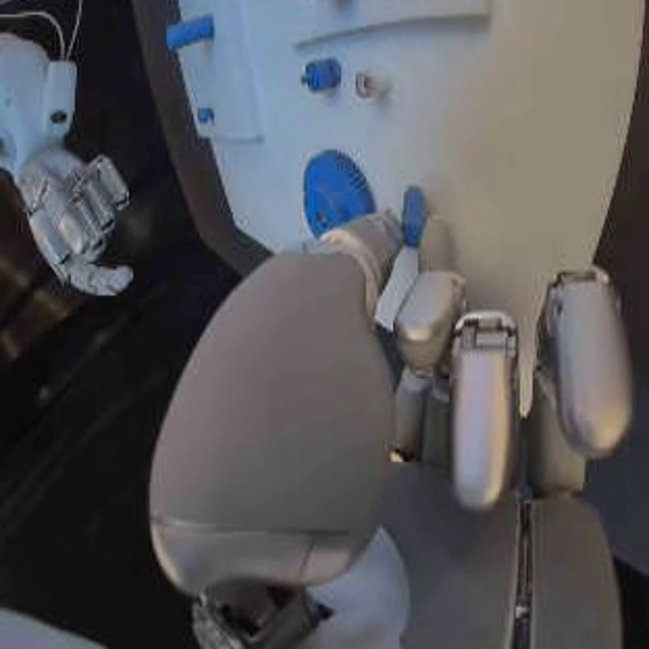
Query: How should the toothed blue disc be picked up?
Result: Grip it gently by its opposite edges
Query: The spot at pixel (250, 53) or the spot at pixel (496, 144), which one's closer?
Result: the spot at pixel (496, 144)
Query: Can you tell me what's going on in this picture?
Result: A large grey robotic hand reaches over a pale board with blue parts on it, while another robotic hand is visible off to the left.
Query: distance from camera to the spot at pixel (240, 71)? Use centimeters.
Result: 17.6 centimetres
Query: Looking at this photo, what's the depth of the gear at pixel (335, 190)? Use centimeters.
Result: 15.5 centimetres
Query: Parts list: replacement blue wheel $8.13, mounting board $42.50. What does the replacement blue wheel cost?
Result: $8.13
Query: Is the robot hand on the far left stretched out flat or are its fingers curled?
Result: Fingers curled
